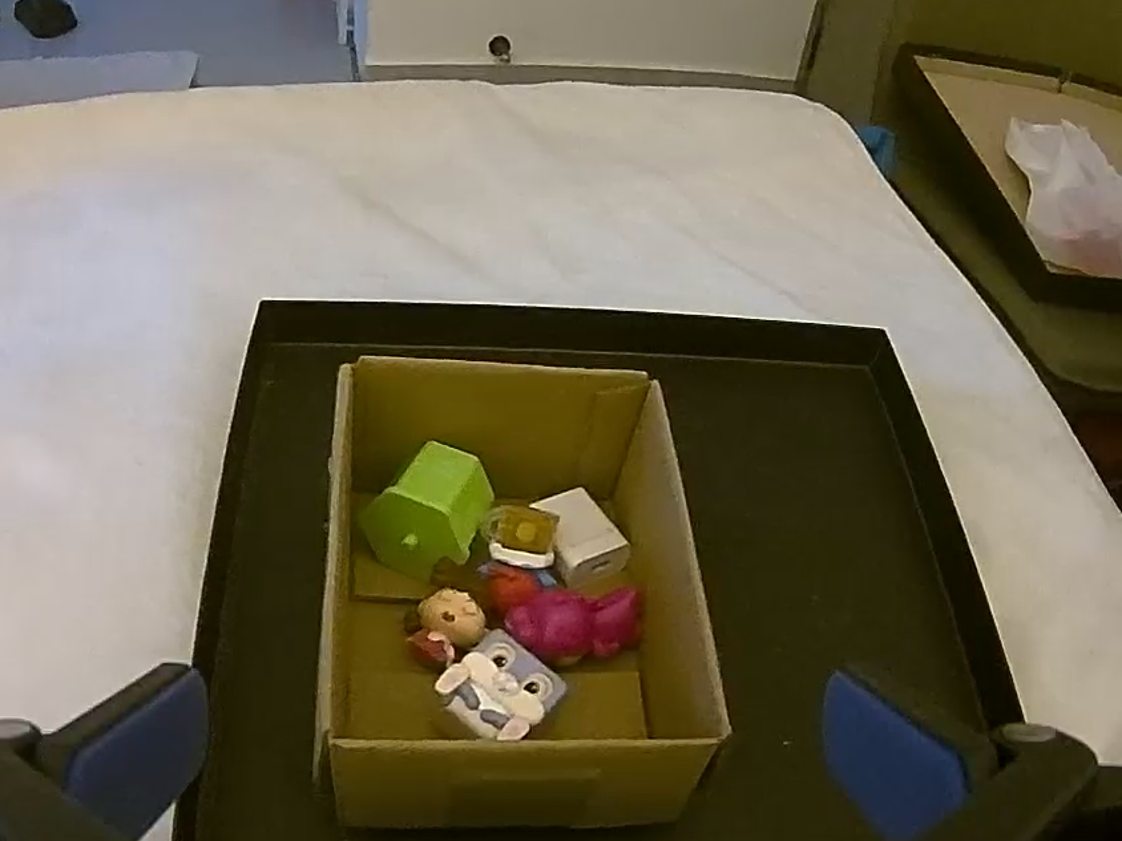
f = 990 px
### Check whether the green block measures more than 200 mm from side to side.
No

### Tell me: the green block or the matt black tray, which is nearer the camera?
green block

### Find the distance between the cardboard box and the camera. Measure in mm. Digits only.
450

